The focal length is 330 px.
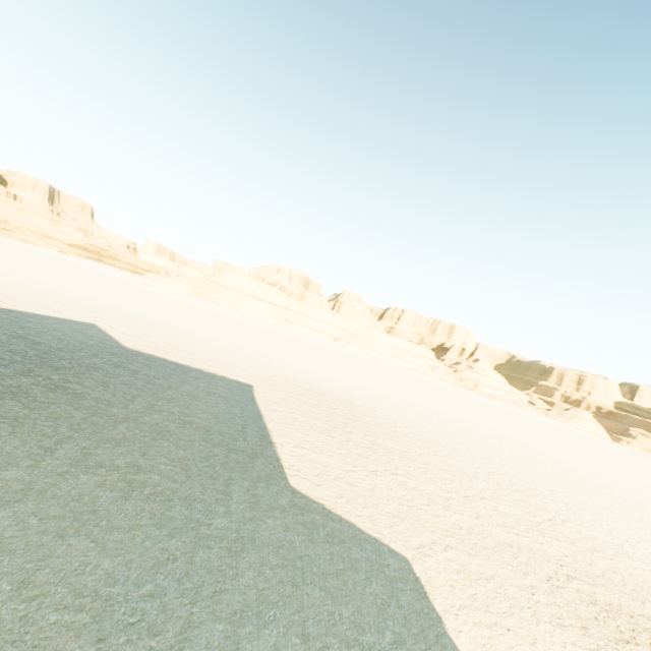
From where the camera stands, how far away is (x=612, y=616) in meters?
7.60

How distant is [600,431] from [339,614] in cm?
10284

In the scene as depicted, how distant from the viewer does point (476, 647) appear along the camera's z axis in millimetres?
5426

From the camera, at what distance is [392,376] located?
52.5 metres

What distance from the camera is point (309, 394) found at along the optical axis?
1994 centimetres

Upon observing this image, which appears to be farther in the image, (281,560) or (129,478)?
(129,478)

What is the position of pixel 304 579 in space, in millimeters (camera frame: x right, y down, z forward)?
(-360, 4383, 5621)

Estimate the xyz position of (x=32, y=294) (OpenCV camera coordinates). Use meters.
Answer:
(-19.21, -2.03, 21.31)

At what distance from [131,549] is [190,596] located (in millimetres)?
1226

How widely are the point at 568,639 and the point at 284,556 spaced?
5.82 m

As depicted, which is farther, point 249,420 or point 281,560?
point 249,420

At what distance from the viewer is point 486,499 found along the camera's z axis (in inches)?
486

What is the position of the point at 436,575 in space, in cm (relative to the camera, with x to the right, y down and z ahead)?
(237, 532, 693)

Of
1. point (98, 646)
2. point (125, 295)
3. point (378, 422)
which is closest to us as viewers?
point (98, 646)

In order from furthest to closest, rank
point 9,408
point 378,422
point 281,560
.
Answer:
point 378,422, point 9,408, point 281,560

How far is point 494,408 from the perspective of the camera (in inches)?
2376

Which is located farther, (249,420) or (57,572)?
(249,420)

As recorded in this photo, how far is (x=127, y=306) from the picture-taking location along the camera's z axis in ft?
99.8

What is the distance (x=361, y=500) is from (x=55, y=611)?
680 cm

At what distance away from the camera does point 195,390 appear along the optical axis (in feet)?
44.3

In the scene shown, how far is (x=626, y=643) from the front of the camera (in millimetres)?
6820

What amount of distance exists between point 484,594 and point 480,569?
934 mm

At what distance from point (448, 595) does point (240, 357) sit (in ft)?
65.8
